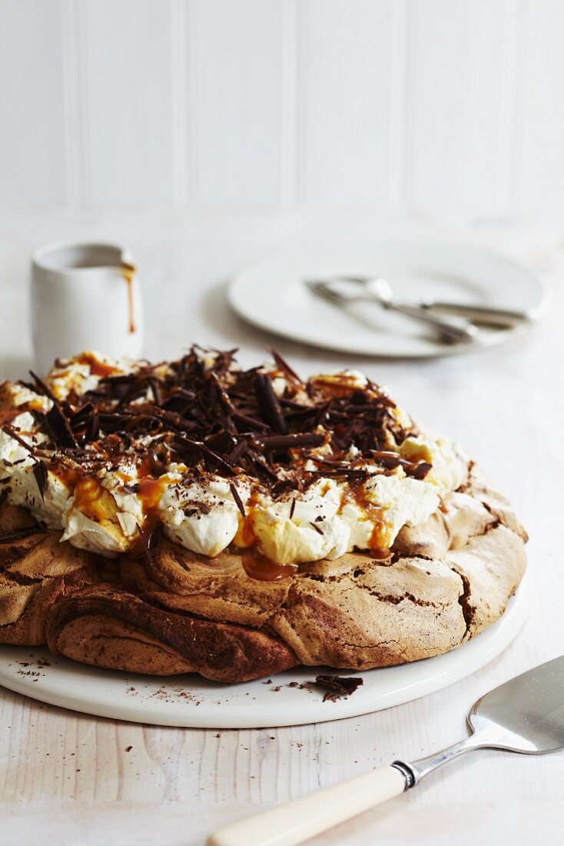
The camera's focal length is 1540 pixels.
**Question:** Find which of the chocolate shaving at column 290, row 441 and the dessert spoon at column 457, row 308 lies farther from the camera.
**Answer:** The dessert spoon.

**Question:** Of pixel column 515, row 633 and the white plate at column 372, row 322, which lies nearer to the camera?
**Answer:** Pixel column 515, row 633.

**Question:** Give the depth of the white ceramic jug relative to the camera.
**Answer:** About 94.2 centimetres.

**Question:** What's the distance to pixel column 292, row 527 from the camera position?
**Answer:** About 70.7 centimetres.

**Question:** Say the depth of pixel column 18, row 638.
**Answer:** About 71.5 centimetres.

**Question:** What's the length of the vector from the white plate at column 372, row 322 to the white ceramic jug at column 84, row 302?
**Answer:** About 20.7 centimetres.

